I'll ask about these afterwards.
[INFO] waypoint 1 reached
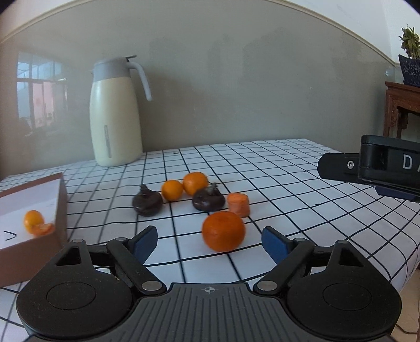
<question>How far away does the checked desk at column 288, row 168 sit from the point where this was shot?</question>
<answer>around 398 millimeters</answer>
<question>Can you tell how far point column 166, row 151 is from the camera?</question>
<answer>around 549 millimeters</answer>
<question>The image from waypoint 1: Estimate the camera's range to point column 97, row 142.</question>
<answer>around 415 millimeters</answer>
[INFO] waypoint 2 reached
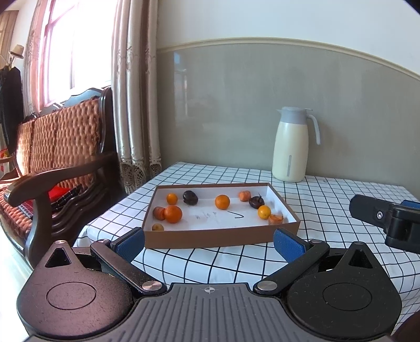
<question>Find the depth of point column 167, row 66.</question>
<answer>around 786 millimeters</answer>
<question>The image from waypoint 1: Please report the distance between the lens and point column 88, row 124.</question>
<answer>around 488 millimeters</answer>
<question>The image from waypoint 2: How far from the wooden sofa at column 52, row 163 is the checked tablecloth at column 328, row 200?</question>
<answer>around 1488 millimeters</answer>
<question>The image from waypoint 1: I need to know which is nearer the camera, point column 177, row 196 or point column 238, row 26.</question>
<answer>point column 177, row 196</answer>
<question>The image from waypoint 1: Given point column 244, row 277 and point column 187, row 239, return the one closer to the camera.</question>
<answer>point column 244, row 277</answer>
